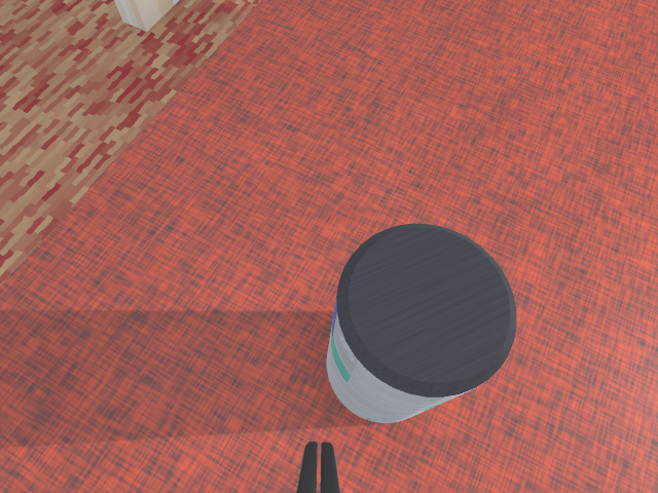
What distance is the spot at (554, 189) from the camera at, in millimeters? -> 333 mm.
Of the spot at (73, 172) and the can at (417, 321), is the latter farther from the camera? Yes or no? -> No.
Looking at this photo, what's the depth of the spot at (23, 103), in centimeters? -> 133.7 cm.
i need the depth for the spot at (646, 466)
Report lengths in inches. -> 10.1 in.
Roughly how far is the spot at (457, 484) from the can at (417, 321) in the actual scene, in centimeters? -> 14.1 cm.
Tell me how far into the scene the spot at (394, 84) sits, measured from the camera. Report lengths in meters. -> 0.370 m.
